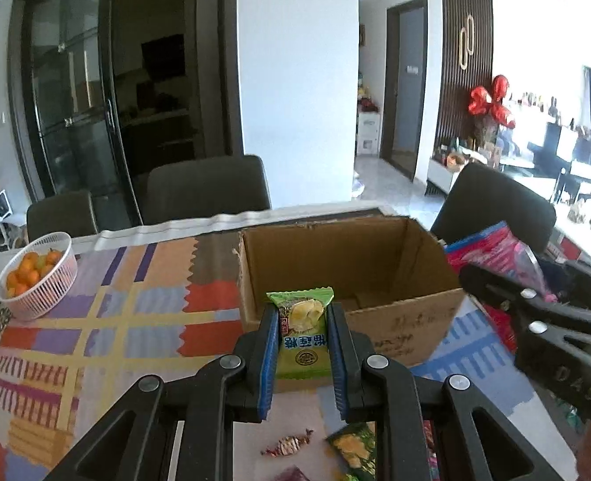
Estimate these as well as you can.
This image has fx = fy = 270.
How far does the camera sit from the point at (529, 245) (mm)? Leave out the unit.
525
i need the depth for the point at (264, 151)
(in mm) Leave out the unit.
1344
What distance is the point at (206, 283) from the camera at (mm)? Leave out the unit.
468
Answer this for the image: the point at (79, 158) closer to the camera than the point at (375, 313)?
no
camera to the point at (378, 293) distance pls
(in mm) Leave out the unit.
420
